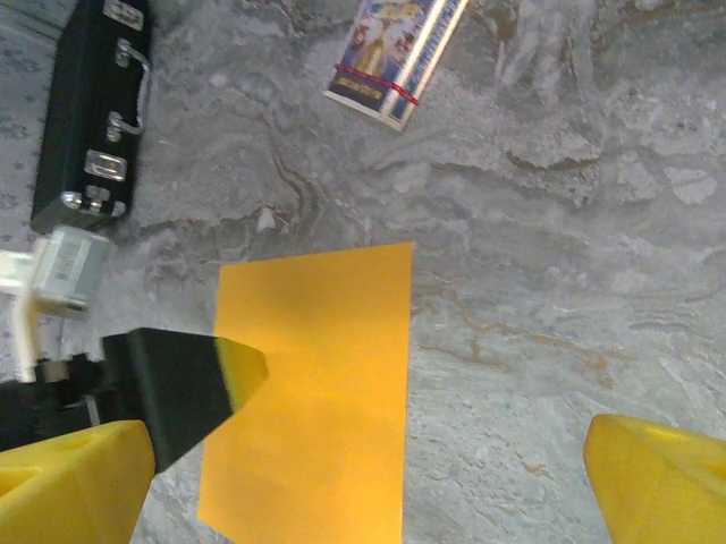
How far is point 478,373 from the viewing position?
19.7cm

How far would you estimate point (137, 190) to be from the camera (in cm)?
52.4

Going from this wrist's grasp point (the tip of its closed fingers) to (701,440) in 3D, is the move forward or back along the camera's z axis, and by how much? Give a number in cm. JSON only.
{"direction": "back", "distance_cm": 1.7}

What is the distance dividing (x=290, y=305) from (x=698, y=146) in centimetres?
22.7

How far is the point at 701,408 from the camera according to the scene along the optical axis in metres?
0.142

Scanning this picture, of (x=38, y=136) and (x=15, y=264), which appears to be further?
(x=38, y=136)

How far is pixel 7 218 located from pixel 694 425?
0.830 m

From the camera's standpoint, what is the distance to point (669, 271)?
15.3 cm

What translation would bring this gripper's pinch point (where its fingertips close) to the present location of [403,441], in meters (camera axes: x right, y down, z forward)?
(0.018, 0.049, 0.126)

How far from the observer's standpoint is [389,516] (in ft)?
0.717

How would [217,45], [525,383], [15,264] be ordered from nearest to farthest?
[525,383], [15,264], [217,45]

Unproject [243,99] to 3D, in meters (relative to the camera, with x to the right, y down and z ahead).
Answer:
(-0.104, -0.148, 0.377)

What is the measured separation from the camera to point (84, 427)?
0.181 m

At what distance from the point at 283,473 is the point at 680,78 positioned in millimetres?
284

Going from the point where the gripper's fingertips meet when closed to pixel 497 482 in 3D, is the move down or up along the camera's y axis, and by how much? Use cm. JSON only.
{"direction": "down", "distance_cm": 5.3}

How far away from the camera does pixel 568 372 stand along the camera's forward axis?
171mm

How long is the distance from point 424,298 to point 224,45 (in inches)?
13.47

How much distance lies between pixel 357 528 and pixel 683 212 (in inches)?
8.23

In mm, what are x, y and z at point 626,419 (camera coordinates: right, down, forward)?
(51, 29, 85)

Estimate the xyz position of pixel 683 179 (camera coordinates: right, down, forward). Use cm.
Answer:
(11.2, -3.3, 15.4)

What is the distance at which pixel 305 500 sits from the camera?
261mm

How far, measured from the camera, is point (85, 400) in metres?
0.186

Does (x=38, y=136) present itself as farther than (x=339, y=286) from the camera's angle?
Yes

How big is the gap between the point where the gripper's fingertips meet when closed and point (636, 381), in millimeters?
113

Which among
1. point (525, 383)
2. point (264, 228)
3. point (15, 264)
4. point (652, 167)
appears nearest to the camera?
point (652, 167)

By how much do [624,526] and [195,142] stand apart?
17.57 inches

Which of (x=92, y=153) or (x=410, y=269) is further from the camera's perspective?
(x=92, y=153)
